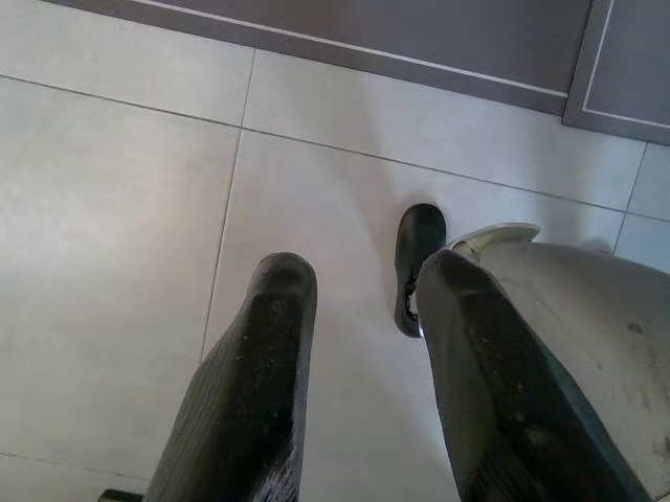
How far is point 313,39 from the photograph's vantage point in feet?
1.91

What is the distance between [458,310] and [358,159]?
1.796 ft

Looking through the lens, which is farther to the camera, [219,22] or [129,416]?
[129,416]

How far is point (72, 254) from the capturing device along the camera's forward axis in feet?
2.04

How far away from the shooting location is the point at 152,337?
2.088 feet

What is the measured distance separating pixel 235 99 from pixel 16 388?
1.812 feet

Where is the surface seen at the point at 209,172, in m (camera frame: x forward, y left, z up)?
(0.605, 0.183, 0.110)

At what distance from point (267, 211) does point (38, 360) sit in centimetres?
42.1

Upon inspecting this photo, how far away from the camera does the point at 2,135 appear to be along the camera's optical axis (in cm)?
59.8

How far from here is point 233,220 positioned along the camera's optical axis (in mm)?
614

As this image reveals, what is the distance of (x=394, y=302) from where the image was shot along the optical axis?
0.63 m

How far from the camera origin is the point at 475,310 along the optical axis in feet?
0.24

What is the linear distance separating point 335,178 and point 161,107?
0.26 metres

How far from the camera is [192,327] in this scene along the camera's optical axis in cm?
63.5

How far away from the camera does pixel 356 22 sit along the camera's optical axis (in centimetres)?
57.7

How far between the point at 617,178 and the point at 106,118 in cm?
73.8

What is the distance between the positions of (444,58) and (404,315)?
366 mm

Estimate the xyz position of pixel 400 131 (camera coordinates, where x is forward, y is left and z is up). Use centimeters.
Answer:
(59.9, -8.8, 16.7)

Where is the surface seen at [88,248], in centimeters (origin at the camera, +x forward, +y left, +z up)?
(61.9, 36.6, 0.1)
